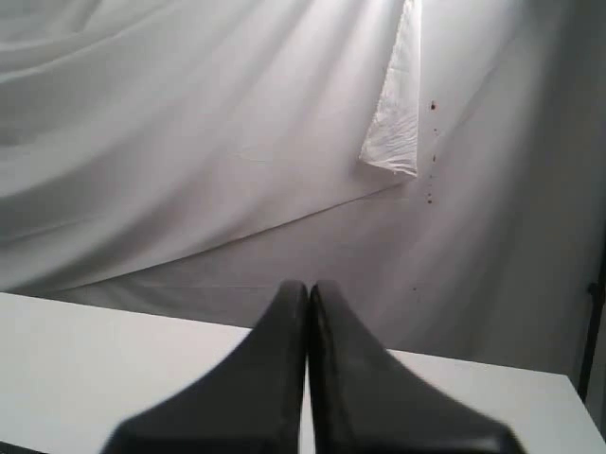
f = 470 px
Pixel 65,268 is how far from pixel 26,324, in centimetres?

~70.6 cm

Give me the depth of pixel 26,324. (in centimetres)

~79.2 cm

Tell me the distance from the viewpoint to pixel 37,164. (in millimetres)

~1391 mm

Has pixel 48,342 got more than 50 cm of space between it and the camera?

yes

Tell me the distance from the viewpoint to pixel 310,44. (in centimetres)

~121.8 cm

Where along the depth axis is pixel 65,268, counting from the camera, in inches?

~57.0 in

